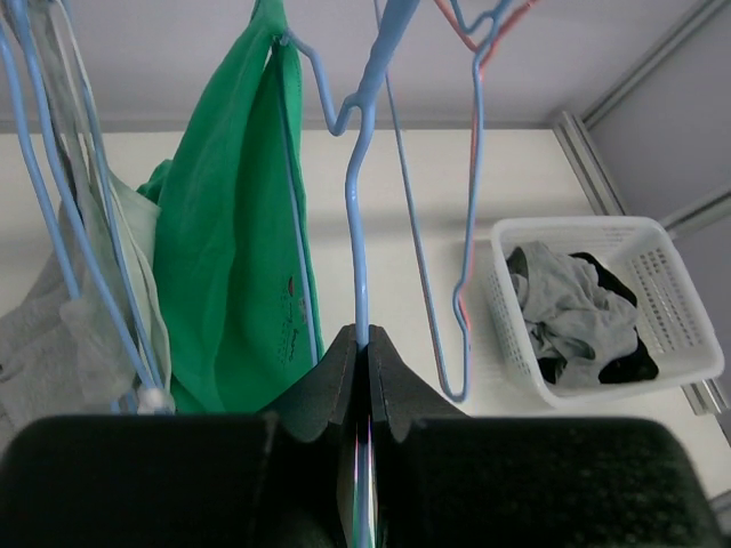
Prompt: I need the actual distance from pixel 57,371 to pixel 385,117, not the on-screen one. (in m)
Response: 0.615 meters

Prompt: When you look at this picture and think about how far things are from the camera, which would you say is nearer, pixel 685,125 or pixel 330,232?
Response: Pixel 330,232

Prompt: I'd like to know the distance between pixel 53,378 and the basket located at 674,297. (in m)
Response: 0.835 meters

